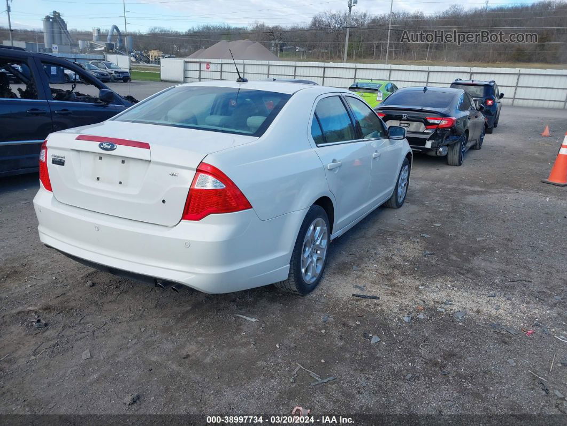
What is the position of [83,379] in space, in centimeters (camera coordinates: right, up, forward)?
(-116, -96, 258)

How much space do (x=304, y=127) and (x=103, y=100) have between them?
425 centimetres

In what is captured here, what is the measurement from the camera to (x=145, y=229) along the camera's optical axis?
2.76m

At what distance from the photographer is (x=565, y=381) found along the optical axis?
2.77 meters

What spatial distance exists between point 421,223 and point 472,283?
5.83ft

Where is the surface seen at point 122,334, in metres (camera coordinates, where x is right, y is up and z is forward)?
(-1.10, -0.82, 3.03)

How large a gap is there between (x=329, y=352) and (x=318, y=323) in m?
0.36

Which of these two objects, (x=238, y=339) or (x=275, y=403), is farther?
(x=238, y=339)

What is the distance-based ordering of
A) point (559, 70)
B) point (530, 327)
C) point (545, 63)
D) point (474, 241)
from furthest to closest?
point (545, 63)
point (559, 70)
point (474, 241)
point (530, 327)

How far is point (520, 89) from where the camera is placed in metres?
30.9

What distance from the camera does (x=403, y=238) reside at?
5.21m

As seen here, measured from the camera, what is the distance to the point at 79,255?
3004 millimetres

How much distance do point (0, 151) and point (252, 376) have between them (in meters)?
4.95

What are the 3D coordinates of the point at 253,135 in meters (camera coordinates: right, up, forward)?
(-0.21, 0.56, 3.18)

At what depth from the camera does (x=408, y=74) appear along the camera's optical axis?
1319 inches

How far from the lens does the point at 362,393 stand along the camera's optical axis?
2.59 metres

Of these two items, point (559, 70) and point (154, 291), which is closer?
point (154, 291)

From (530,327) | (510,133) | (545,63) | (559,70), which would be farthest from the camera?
(545,63)

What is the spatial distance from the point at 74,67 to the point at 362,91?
1107 cm

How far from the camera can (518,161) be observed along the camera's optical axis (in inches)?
422

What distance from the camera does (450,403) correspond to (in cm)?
254

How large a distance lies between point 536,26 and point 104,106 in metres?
84.4

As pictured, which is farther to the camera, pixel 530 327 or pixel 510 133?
pixel 510 133
